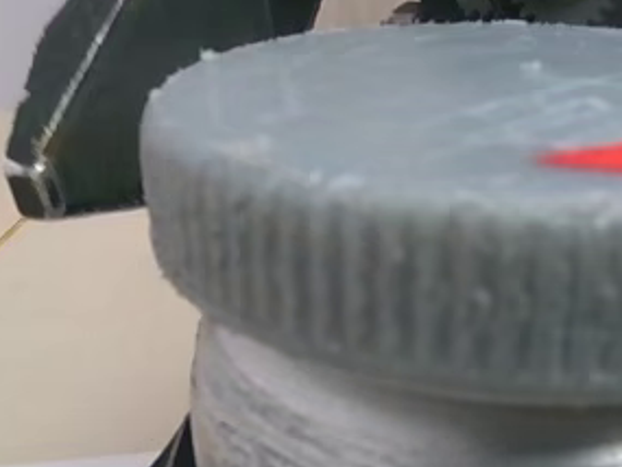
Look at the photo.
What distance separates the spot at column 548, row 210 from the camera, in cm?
5.0 cm

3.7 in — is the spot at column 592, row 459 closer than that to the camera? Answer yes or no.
yes

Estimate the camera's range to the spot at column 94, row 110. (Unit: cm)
7.3 cm

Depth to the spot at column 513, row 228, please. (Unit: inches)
2.0 in

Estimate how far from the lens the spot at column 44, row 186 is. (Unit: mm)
68 mm

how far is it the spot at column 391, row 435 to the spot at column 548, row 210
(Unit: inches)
0.7 in

